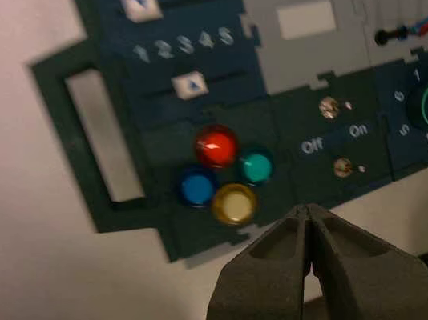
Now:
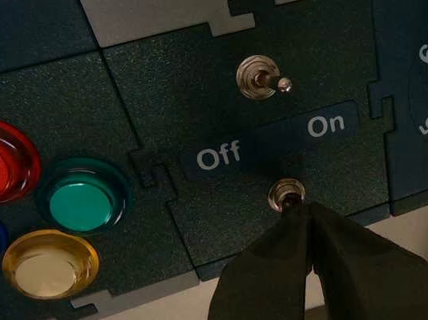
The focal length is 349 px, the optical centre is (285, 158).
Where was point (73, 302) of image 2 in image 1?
[239, 230]
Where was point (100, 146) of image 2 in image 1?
[263, 140]
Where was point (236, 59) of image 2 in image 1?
[320, 100]
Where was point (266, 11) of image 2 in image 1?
[332, 79]
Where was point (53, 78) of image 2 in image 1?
[249, 108]
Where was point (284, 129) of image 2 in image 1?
[340, 132]
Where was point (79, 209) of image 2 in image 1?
[257, 168]
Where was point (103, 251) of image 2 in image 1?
[258, 198]
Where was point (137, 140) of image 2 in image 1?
[278, 137]
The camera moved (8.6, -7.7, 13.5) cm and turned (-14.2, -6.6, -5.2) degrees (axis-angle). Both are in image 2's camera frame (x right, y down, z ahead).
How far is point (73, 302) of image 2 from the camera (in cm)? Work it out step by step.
In image 1: (239, 230)
Lens distortion: small
With the camera's turn undone = (239, 230) rotated by (14.2, 6.6, 5.2) degrees = (278, 140)
Shift in x = 278 - 73 = 205 px
Pixels from centre = 278 - 285 = -7 px
Depth = (focal length * move right - pixels from centre * move ahead) / shift = (349 * 8.6 - (-7) * 13.5) / 205 = (3001.4 - (-94.5)) / 205 = 3095.9 / 205 = 15.1 cm
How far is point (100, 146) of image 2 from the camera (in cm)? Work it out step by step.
In image 1: (263, 140)
Lens distortion: small
With the camera's turn undone = (263, 140) rotated by (14.2, 6.6, 5.2) degrees = (309, 50)
Shift in x = 309 - 100 = 209 px
Pixels from centre = 309 - 285 = 24 px
Depth = (focal length * move right - pixels from centre * move ahead) / shift = (349 * 8.6 - 24 * 13.5) / 209 = (3001.4 - 324) / 209 = 2677.4 / 209 = 12.8 cm
